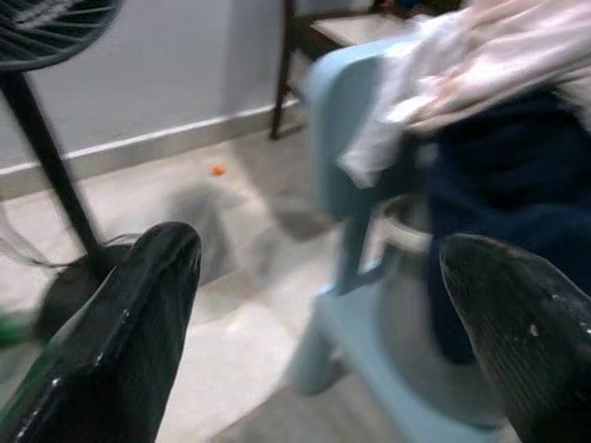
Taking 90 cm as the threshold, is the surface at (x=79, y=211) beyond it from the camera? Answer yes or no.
No
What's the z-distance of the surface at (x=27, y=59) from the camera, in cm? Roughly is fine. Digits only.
35
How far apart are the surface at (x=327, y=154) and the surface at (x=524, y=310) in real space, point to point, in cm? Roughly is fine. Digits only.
32
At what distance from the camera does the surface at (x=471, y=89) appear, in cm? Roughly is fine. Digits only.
29
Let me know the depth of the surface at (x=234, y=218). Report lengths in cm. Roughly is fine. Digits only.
106
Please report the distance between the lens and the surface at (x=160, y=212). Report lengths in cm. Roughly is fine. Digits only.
103
